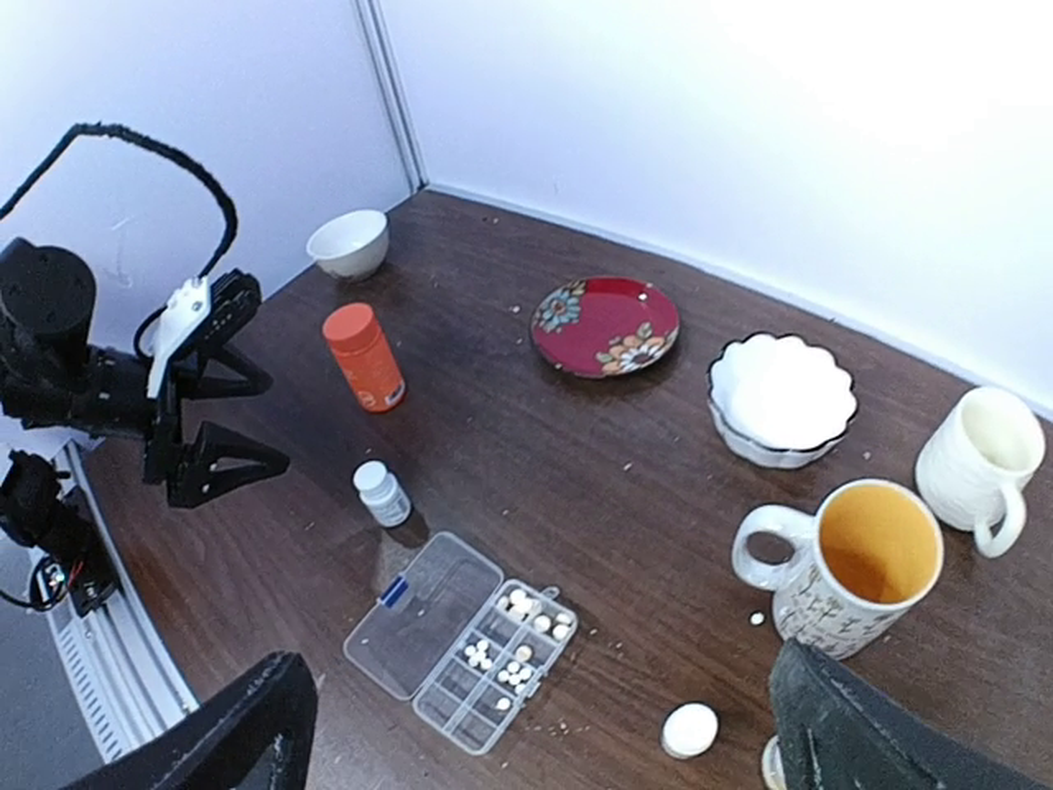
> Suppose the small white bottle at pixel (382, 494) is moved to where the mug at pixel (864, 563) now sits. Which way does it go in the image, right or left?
right
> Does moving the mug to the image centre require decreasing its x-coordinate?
yes
